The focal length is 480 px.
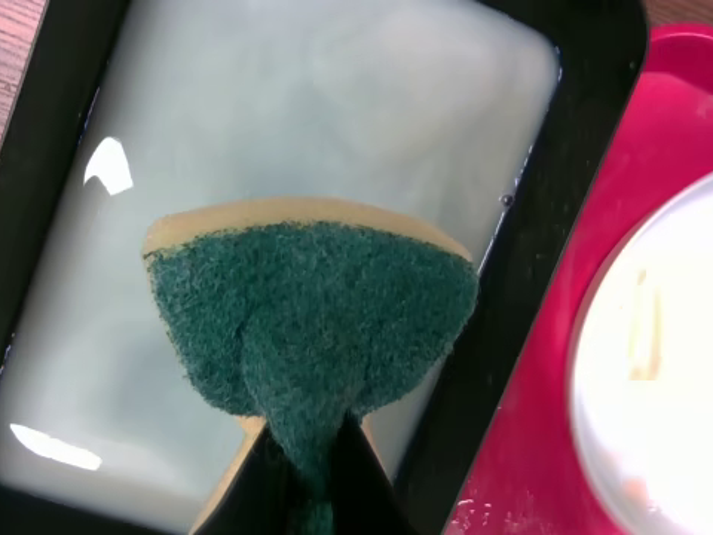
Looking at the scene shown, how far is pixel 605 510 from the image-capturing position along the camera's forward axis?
9.37 inches

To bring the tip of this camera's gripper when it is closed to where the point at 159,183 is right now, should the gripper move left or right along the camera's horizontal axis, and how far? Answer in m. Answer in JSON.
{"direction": "left", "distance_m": 0.069}

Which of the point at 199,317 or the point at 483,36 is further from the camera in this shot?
the point at 483,36

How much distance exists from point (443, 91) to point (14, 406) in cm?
21.7

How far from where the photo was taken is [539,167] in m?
0.202

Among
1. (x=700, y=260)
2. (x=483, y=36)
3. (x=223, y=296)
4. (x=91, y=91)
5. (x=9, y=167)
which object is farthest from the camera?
(x=700, y=260)

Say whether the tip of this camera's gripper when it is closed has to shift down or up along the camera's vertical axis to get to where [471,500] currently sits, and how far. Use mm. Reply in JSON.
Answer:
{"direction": "down", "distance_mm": 73}

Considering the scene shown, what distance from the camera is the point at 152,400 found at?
7.63 inches

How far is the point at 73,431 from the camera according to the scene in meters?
0.189

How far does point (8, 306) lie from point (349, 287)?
0.519ft

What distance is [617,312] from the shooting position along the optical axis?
22.6 centimetres

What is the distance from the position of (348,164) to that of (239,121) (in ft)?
0.153

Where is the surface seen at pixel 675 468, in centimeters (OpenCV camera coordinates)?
(15.1, 9.6, 24.1)

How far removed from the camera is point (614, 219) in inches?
8.74

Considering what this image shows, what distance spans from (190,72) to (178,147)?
30 millimetres

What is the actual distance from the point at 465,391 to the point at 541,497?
8.1cm

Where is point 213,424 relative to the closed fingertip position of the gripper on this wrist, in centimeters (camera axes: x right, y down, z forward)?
(-5.2, 3.3, 10.5)

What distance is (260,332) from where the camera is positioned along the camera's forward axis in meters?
0.077

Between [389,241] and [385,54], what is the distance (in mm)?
141

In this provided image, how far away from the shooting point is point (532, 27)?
0.203 meters

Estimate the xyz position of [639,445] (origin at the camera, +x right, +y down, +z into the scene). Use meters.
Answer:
(0.132, 0.083, 0.236)

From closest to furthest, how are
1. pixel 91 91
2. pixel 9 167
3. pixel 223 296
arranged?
pixel 223 296
pixel 9 167
pixel 91 91

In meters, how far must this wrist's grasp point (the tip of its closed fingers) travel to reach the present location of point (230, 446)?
0.124

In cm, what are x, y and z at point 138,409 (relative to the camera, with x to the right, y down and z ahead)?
(-9.1, 5.9, 19.3)

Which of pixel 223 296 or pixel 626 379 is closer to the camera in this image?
pixel 223 296

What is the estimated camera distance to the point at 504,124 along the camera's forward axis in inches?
8.16

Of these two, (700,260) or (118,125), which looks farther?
(700,260)
